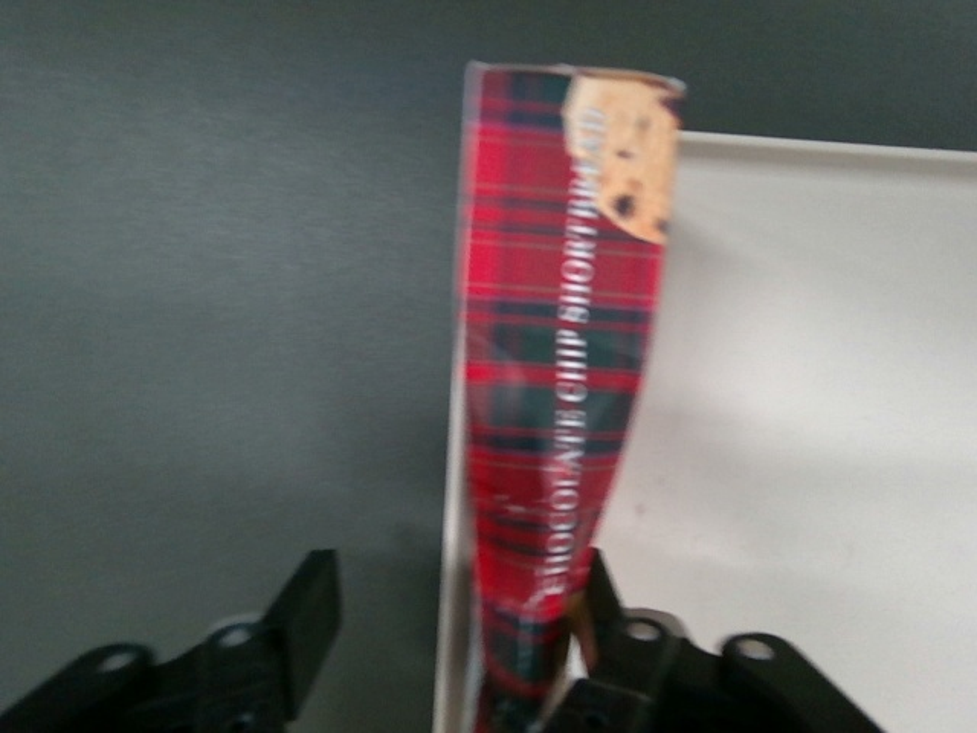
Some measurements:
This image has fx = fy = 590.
Euclidean distance, fingertips → the red cookie box at <565, 351>?
(A) 11.6 cm
(B) 5.5 cm
(C) 3.8 cm
(D) 8.0 cm
=> (D)
What's the straight-line gap from fingertip to the tray at <794, 458>?
(A) 13.0 cm
(B) 7.8 cm
=> (A)
